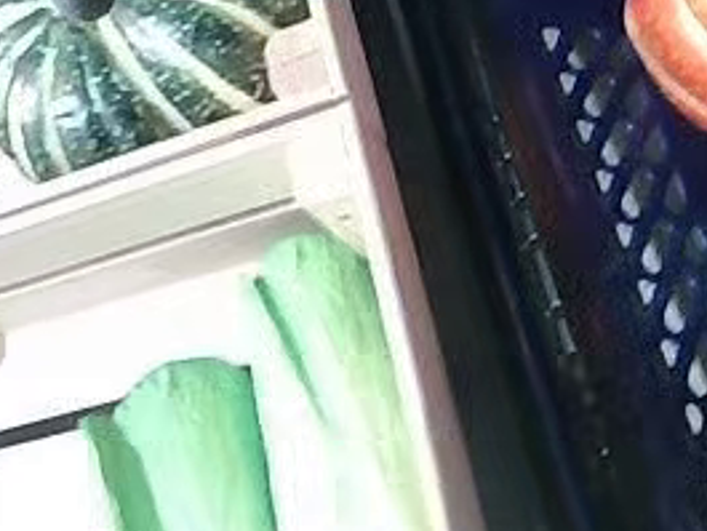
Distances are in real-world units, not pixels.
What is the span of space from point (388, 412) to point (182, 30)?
0.581 feet

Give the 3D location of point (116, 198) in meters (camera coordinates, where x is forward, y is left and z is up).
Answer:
(0.331, 0.096, 0.027)

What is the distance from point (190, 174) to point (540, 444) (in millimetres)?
164

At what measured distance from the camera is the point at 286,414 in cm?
33.4

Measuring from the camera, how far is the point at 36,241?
35.3 cm

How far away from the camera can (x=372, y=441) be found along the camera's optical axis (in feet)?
1.07

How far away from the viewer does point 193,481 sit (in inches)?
13.36

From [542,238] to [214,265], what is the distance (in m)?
0.16

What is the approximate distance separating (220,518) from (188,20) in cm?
20.2

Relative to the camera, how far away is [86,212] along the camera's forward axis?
0.34 meters

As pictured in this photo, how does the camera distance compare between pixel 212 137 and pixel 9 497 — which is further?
pixel 9 497

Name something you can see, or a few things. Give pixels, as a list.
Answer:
- dark green striped squash (102, 49)

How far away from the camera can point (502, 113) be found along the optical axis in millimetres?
362

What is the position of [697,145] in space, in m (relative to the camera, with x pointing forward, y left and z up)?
(0.414, -0.160, 0.058)

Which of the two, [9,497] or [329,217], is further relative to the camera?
[9,497]

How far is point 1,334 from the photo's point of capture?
1.484 ft

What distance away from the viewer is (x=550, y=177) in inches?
14.55
